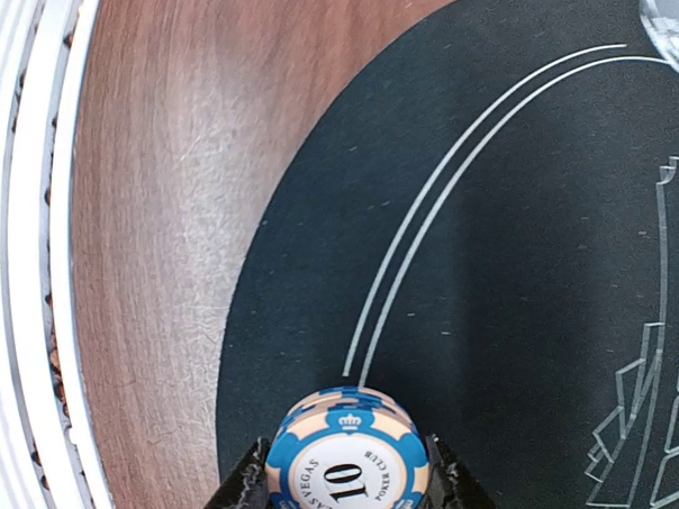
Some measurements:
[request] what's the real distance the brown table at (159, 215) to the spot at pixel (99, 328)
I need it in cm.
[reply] About 5.3 cm, straight-line.
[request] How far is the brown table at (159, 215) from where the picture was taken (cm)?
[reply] Roughly 13.2 cm from the viewpoint.
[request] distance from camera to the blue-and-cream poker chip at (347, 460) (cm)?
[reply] Maybe 7.8 cm.
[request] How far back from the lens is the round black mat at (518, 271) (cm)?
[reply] It's 13.0 cm away.
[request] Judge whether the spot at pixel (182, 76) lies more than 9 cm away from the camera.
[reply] yes
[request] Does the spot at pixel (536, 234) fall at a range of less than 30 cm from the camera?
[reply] yes
